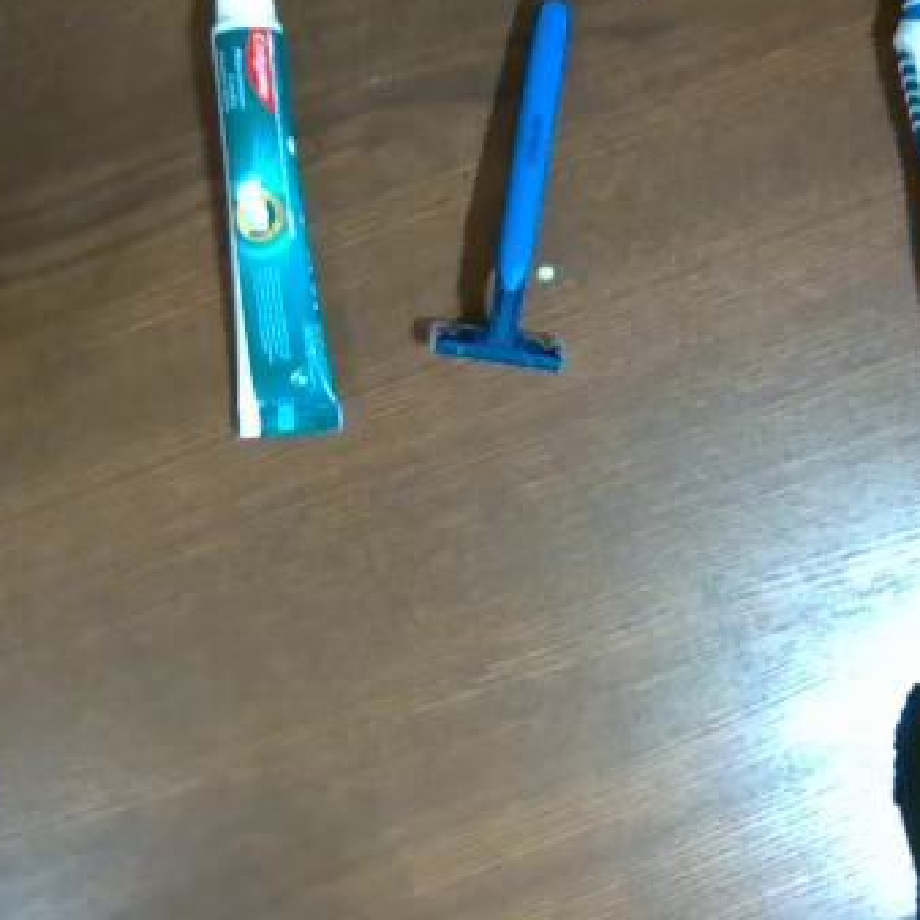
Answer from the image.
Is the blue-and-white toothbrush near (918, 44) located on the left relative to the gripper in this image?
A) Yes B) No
B
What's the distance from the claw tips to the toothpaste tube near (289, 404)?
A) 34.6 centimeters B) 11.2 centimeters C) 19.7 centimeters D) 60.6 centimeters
C
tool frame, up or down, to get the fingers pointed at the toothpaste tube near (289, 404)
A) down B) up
A
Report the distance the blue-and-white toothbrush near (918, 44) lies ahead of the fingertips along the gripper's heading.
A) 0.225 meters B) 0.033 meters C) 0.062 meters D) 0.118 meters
A
